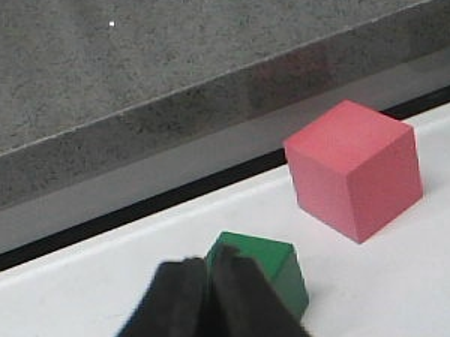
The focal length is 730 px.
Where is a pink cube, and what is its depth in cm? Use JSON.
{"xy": [351, 159], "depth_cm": 45.7}
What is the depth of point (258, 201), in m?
0.54
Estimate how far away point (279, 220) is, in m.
0.52
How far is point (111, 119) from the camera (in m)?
0.51
